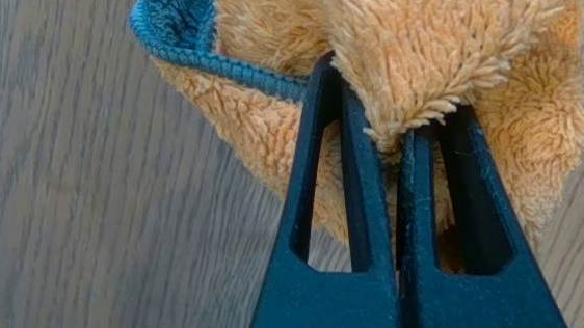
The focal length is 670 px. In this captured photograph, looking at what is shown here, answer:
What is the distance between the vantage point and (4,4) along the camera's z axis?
1.096 ft

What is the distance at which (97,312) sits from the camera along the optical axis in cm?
40.0

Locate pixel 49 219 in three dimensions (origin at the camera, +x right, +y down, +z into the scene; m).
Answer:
(-0.133, 0.029, 0.381)

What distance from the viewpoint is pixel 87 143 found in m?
0.357

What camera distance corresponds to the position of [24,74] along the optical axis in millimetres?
348

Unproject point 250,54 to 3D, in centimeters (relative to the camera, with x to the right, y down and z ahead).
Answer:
(-0.9, -2.3, 13.9)

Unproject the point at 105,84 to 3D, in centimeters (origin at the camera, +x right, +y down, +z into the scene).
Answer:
(-9.4, -4.1, 34.1)

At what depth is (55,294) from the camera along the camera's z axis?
400mm

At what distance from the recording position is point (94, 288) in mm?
394

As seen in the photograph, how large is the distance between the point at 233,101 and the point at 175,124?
0.206 meters

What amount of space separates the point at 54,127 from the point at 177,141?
6.7 cm

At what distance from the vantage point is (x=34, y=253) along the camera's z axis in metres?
0.392

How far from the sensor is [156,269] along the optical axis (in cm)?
38.0

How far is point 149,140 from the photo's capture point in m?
0.349

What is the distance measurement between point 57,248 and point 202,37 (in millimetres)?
269
